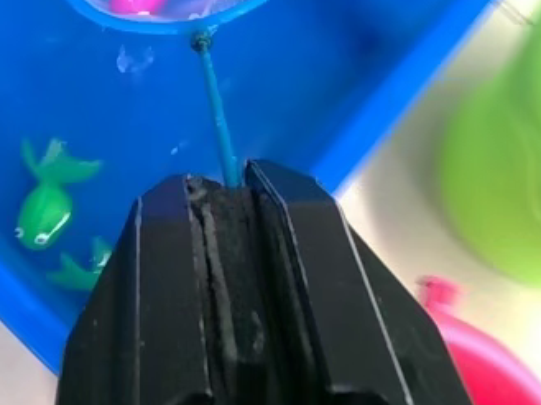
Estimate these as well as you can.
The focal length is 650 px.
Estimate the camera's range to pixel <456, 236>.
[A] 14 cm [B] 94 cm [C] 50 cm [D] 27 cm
[D]
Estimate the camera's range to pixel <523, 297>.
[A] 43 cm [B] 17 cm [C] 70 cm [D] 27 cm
[D]
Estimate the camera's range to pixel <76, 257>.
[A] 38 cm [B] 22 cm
[B]
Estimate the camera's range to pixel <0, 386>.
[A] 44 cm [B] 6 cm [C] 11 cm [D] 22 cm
[D]
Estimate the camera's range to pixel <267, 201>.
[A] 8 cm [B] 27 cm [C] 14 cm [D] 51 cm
[A]
